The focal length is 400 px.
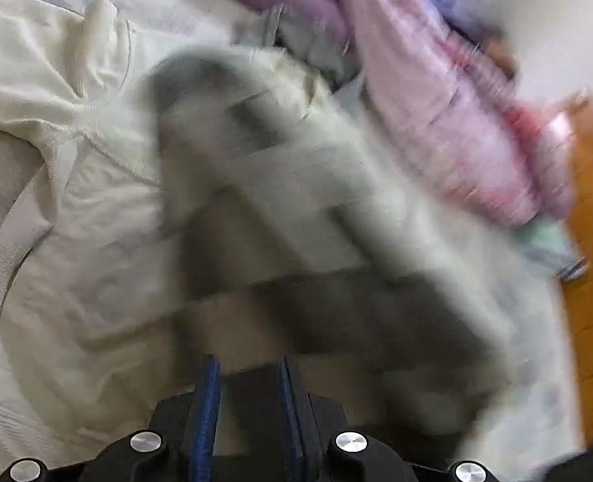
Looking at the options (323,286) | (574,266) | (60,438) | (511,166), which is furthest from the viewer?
(574,266)

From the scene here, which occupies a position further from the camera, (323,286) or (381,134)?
(381,134)

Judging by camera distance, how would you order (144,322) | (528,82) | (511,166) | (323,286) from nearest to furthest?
(323,286), (144,322), (511,166), (528,82)

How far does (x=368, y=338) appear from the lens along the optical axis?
0.498 ft

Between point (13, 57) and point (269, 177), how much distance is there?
326 millimetres

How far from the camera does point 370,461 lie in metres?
0.069

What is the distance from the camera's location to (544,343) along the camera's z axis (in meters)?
0.934

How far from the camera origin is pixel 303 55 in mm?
630

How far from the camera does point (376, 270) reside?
0.525ft

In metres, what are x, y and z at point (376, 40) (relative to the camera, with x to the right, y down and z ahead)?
(0.167, -0.396, 0.705)

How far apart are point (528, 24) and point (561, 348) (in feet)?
7.604

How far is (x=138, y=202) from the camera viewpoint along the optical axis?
0.294 m

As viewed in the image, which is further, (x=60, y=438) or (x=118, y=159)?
(x=118, y=159)

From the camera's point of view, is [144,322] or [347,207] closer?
[347,207]

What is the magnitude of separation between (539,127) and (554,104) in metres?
1.103

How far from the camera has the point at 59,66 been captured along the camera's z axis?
0.306 m

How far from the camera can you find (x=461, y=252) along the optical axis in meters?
0.743

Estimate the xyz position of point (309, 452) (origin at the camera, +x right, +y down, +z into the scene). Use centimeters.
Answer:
(0.4, 4.3, 7.4)

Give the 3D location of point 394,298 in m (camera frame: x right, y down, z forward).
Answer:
(0.040, 0.023, 0.159)

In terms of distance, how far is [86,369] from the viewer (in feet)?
0.714

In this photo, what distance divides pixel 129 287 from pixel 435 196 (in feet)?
2.162

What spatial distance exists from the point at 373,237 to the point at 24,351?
0.703 feet

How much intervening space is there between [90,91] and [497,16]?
9.388 feet
